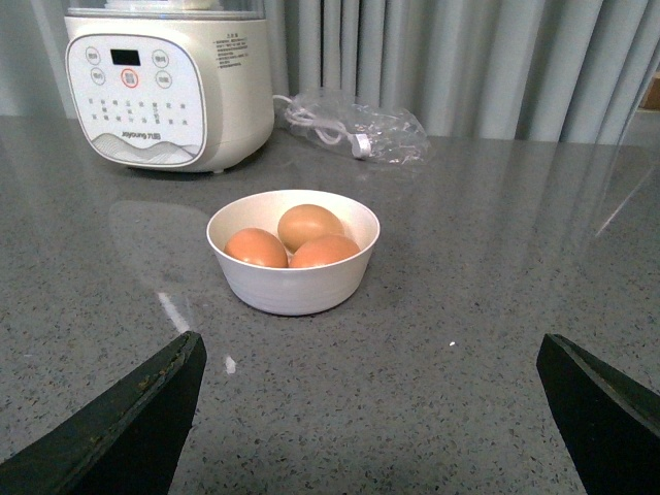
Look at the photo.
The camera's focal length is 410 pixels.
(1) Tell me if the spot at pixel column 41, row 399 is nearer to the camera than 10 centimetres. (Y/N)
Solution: N.
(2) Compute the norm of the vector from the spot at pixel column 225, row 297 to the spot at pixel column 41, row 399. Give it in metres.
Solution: Approximately 0.118 metres.
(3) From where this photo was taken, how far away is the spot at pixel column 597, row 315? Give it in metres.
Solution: Approximately 0.282 metres.
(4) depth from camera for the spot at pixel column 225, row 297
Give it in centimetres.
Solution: Approximately 29.0 centimetres.
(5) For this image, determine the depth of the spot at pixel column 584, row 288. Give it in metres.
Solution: Approximately 0.309 metres.
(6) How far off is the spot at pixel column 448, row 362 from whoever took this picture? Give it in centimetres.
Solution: Approximately 24.2 centimetres.
